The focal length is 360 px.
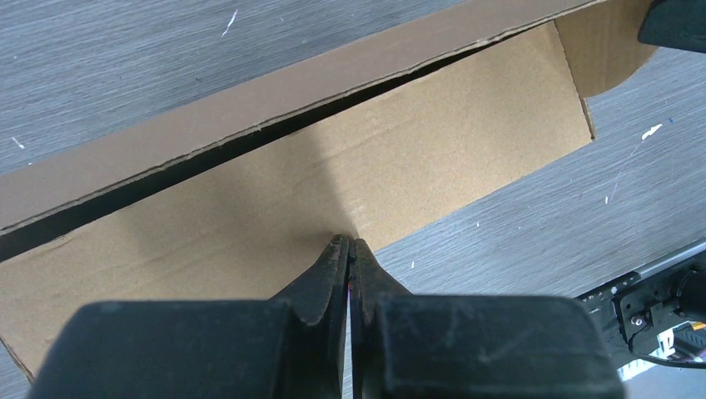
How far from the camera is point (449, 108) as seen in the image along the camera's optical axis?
152mm

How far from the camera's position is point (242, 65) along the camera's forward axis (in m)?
0.299

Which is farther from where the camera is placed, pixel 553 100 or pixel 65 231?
pixel 553 100

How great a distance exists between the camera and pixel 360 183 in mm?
149

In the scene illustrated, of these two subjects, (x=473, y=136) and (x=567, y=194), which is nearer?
(x=473, y=136)

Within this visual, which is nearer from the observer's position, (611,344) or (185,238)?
(185,238)

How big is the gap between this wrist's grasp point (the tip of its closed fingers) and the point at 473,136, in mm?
72

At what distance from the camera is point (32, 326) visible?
12.9 cm

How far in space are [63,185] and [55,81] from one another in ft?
0.782

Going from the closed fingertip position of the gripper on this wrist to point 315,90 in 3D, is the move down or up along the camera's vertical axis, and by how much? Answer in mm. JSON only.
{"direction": "up", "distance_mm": 54}

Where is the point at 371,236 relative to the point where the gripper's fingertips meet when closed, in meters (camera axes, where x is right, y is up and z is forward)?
(0.010, 0.003, 0.004)

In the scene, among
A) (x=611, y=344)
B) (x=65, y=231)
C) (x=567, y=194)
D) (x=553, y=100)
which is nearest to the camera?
(x=65, y=231)

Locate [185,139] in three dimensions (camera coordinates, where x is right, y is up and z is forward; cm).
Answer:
(-5.1, 1.9, 10.9)

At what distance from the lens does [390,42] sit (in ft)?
0.432

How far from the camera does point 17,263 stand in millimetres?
125

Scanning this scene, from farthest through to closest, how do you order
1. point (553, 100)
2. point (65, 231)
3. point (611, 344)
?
point (611, 344) → point (553, 100) → point (65, 231)

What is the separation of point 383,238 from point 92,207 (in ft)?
0.370

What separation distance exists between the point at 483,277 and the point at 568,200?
0.412ft

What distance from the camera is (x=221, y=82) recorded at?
297mm

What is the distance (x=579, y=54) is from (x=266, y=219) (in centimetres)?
15.1

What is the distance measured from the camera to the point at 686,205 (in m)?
0.423

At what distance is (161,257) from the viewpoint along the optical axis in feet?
0.447

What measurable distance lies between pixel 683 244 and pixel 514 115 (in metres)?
0.437

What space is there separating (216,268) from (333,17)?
9.91 inches

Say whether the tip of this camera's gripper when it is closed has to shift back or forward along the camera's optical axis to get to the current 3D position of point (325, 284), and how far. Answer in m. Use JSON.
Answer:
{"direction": "back", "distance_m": 0.058}

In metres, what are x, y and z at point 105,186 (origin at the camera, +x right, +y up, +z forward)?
(-0.069, 0.004, 0.099)

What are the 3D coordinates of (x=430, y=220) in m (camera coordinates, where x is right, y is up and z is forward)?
(0.034, -0.008, 0.158)
